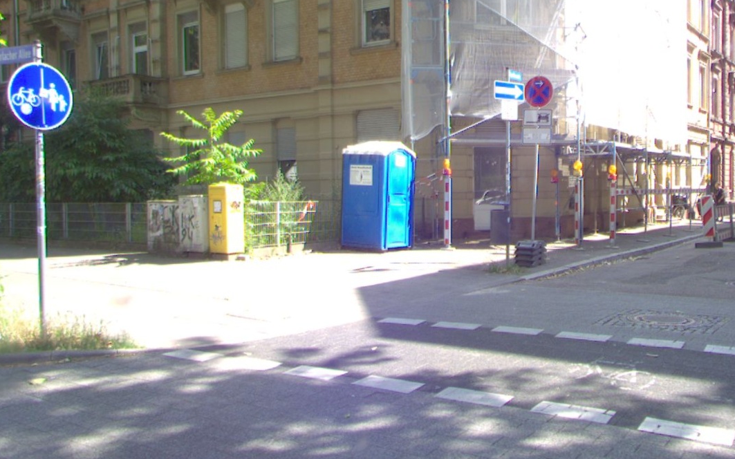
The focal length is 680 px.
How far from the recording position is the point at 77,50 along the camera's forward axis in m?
28.5

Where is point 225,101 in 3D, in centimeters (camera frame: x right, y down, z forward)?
(-447, -398, 2258)

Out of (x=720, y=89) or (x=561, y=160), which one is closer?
(x=561, y=160)

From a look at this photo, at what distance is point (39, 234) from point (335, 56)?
8.71 m

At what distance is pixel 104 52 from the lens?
27.8 meters

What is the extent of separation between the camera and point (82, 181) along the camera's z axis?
1672cm

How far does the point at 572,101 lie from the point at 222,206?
26.9 ft

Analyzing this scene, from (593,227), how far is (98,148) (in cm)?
1349

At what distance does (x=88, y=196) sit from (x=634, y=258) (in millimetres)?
13015

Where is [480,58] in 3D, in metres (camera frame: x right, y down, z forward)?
(2.76, -4.02, 16.24)

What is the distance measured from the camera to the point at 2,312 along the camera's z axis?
767 centimetres

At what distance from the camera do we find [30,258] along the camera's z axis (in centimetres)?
1463

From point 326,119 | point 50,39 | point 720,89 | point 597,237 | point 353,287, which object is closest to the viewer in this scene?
point 353,287

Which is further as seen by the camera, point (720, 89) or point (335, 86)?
point (720, 89)

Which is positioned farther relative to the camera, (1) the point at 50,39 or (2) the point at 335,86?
(1) the point at 50,39

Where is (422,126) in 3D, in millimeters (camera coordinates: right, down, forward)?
(1454, -2595, 17580)

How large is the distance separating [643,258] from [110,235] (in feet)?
42.5

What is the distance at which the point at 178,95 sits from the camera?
79.6 ft

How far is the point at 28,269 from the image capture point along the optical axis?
12.9 metres

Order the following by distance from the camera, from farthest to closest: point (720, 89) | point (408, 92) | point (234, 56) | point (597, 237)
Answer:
point (720, 89) > point (234, 56) > point (597, 237) > point (408, 92)

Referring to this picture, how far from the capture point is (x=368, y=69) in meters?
18.7

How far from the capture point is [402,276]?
11009mm

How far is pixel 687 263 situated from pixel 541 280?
4.33m
